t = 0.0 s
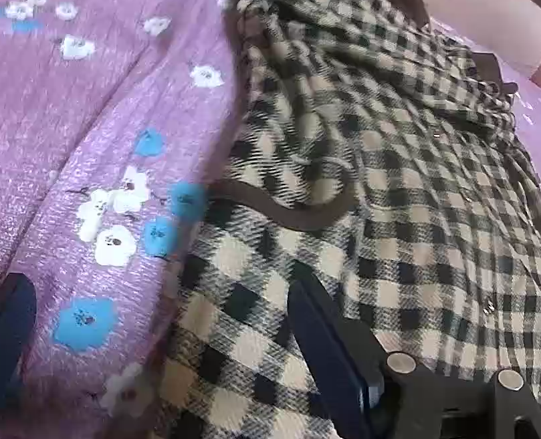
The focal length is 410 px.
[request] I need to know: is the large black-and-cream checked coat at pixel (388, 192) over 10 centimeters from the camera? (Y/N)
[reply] Y.
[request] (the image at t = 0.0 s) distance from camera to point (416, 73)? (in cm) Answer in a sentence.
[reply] Point (416, 73) sits about 36.6 centimeters away.
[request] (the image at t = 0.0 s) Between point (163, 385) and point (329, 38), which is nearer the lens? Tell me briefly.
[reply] Point (163, 385).
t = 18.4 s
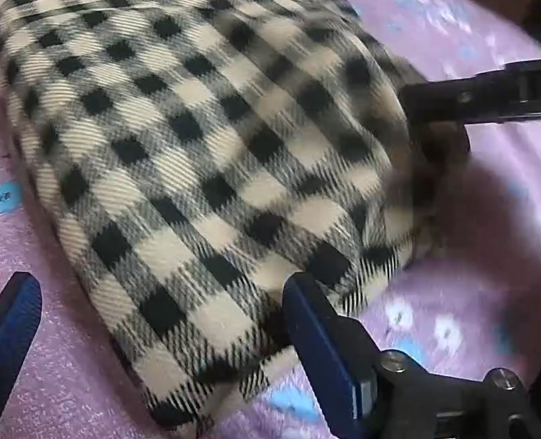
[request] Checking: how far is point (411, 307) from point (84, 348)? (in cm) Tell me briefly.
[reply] roughly 17.4 centimeters
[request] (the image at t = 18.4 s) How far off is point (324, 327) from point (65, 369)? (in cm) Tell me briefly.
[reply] Somewhere around 12.6 centimeters.
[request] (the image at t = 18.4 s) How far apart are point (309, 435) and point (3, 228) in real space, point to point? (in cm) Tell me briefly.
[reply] Best guess: 19.0 centimeters.
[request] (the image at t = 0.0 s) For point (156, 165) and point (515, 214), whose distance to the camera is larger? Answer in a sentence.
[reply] It's point (515, 214).
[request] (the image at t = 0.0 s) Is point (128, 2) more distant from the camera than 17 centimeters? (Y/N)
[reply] Y.
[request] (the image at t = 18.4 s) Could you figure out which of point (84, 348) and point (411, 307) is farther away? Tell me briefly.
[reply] Point (411, 307).
